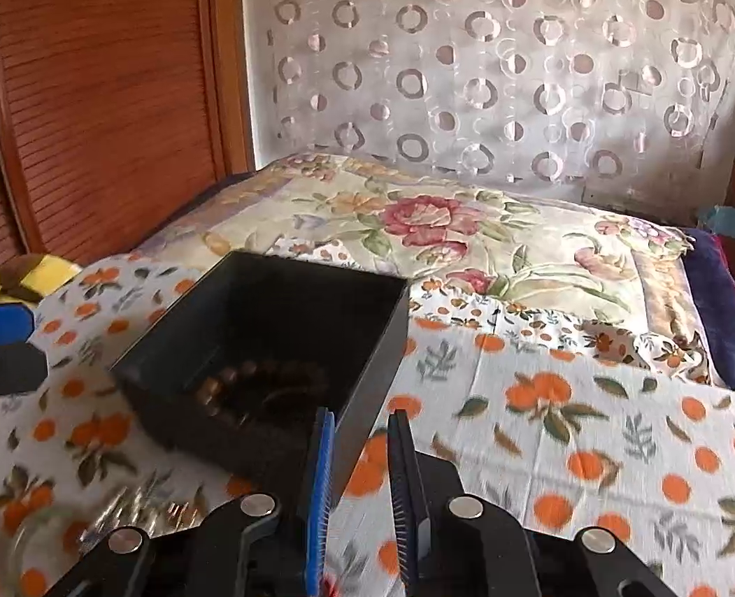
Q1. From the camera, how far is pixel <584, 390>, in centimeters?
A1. Pixel <584, 390> lies at roughly 24.8 centimeters from the camera.

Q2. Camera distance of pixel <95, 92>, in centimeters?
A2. Looking through the camera, pixel <95, 92> is about 77.8 centimeters away.

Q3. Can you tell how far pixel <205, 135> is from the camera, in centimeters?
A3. The depth of pixel <205, 135> is 120.4 centimeters.

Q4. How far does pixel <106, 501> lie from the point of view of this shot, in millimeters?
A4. Pixel <106, 501> is at a depth of 186 millimeters.

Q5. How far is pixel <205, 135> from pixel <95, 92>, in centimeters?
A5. The distance separating pixel <205, 135> and pixel <95, 92> is roughly 44.7 centimeters.

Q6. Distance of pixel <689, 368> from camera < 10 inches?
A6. No.

